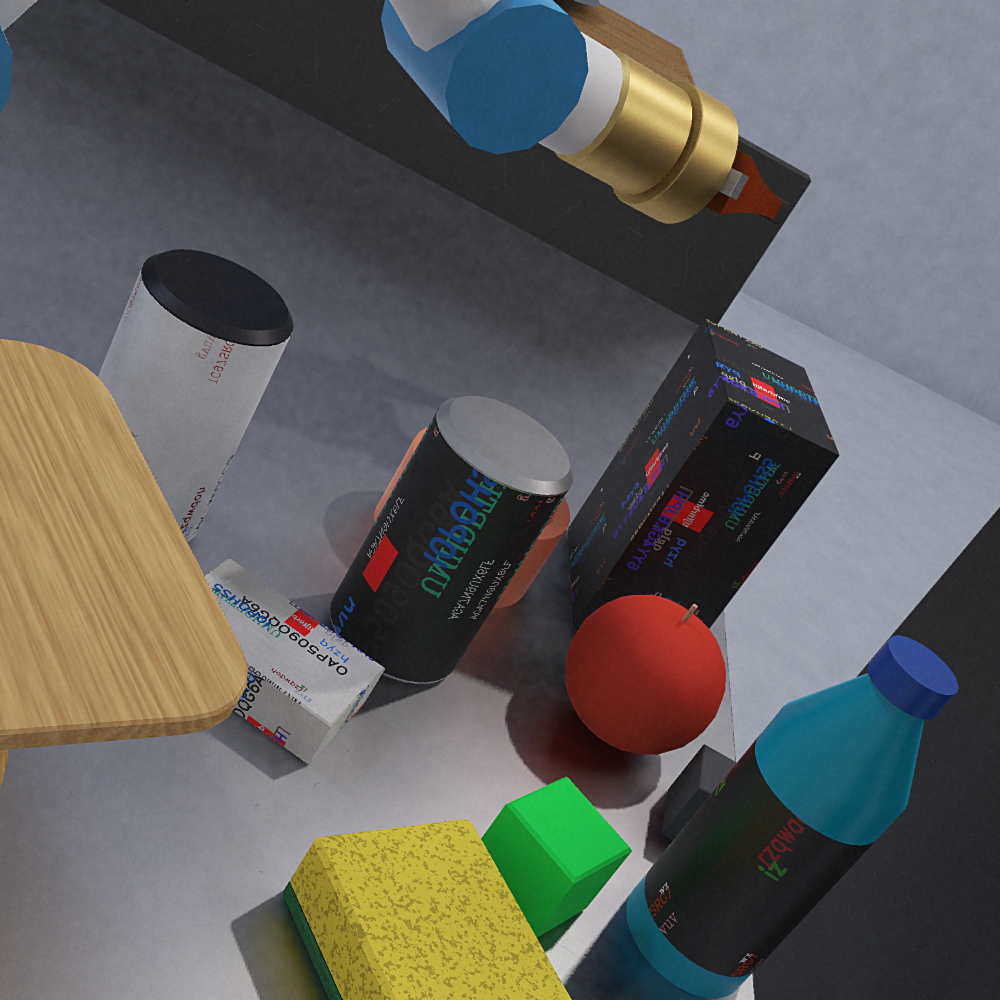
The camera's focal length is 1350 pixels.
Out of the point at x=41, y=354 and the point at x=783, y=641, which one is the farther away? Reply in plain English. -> Looks like the point at x=783, y=641.
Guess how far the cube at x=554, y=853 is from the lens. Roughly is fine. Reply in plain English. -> Around 51 centimetres.
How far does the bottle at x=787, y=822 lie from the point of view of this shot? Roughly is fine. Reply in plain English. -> Approximately 50 centimetres.
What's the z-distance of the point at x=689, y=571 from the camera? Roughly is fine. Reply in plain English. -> Approximately 70 centimetres.
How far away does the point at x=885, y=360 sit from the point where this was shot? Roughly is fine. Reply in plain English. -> Roughly 400 centimetres.
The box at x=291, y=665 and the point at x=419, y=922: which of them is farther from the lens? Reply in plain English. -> The box at x=291, y=665 sits farther back.
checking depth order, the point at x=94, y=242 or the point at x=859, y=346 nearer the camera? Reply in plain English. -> The closer one is the point at x=94, y=242.
